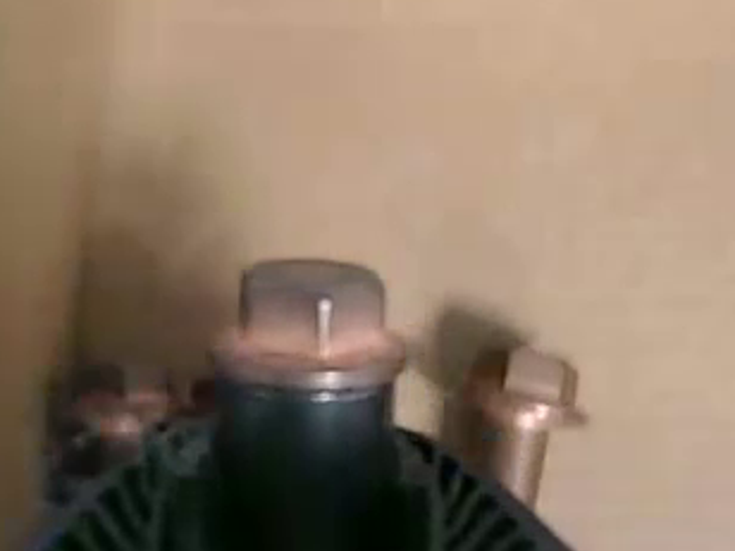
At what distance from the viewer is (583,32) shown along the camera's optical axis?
190 millimetres

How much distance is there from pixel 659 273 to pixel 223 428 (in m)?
0.096

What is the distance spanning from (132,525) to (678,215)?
0.114m

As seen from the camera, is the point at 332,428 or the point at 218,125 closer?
the point at 332,428

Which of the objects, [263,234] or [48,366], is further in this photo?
[263,234]

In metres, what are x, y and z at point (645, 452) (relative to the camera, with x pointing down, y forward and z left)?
(0.028, 0.173, -0.044)

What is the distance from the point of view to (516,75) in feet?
0.618

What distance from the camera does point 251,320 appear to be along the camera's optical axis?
4.31 inches

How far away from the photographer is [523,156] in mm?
185

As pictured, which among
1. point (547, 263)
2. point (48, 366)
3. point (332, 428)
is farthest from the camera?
point (547, 263)

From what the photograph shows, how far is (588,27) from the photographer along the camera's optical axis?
19.0 cm

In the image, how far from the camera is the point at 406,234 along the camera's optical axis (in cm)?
18.2

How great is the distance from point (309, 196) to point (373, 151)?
1.4 centimetres

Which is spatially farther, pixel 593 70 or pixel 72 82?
pixel 593 70

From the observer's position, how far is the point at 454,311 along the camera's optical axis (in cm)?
17.9

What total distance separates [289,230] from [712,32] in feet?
0.271

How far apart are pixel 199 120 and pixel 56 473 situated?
6.5cm

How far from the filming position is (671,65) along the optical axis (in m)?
0.189

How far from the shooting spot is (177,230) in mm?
182

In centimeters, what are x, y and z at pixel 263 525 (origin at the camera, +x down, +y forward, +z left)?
(2.5, 11.0, 1.1)

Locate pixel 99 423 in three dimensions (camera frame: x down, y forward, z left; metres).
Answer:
(0.022, 0.158, 0.039)

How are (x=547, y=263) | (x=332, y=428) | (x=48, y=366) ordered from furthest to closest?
(x=547, y=263)
(x=48, y=366)
(x=332, y=428)

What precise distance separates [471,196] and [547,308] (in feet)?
0.076
